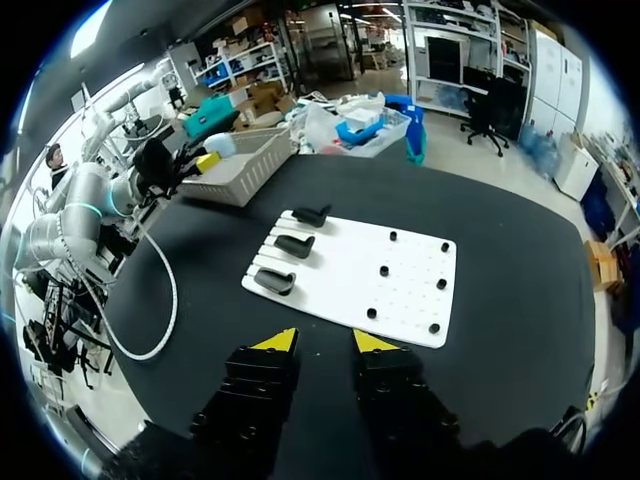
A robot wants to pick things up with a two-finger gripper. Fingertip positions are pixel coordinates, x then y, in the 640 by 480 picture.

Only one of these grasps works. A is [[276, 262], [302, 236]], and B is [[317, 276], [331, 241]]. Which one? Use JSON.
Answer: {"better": "A", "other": "slips"}

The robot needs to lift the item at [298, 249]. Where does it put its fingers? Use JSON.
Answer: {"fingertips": [[290, 264], [303, 238]]}

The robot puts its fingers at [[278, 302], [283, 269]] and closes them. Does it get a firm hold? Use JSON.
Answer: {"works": true}

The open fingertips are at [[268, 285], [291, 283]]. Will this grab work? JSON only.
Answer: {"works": false, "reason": "too_narrow"}

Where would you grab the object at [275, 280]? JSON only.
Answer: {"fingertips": [[271, 300], [287, 270]]}

